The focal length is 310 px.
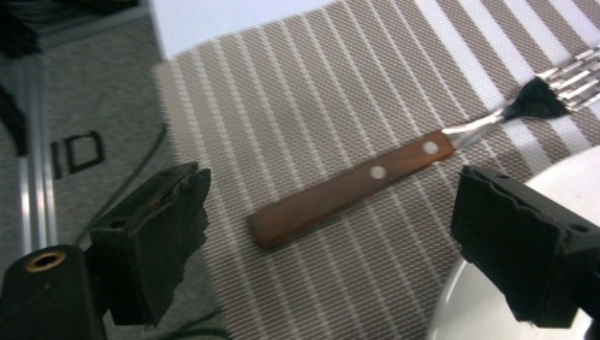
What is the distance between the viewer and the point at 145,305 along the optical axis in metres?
0.065

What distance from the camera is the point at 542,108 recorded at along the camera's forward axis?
151 mm

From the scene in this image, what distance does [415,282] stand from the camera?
13.1 centimetres

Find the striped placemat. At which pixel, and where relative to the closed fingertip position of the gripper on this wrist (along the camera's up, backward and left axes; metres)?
(319, 92), offset (0.048, -0.046, 0.000)

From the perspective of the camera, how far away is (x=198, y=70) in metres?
0.167

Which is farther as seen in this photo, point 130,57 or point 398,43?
point 130,57

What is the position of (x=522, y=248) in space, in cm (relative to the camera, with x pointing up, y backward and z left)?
(-1.8, -7.0, -5.1)

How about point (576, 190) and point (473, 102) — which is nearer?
point (576, 190)

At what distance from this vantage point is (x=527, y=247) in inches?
2.70

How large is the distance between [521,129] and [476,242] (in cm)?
9.4

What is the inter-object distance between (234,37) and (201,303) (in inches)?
26.48

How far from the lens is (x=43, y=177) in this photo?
2.781 feet

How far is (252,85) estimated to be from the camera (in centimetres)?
16.2

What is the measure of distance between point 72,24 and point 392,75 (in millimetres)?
1175

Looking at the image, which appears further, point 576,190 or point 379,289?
point 379,289

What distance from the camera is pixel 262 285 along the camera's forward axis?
5.27 inches

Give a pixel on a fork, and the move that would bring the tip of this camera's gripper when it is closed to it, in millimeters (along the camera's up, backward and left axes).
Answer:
(353, 191), offset (-2, -20, -13)

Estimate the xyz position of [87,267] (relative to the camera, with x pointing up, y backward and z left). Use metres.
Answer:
(-0.019, -0.059, 0.041)

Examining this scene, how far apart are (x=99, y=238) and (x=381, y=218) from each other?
0.110 meters
